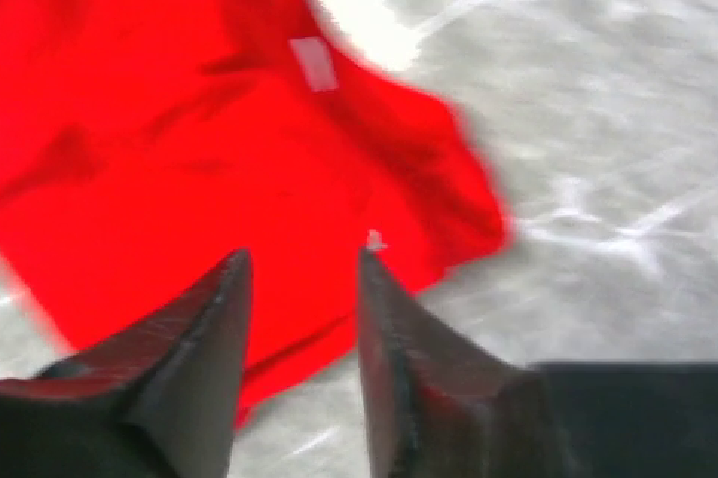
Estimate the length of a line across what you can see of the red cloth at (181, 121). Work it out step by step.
Physical span ≈ 19.3 cm
Edges: (9, 269), (311, 11)
Span in the image = √((311 - 9)² + (269 - 11)²) = 397 px
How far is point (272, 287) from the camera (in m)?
0.251
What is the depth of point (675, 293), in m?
0.234
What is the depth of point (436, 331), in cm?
9.3
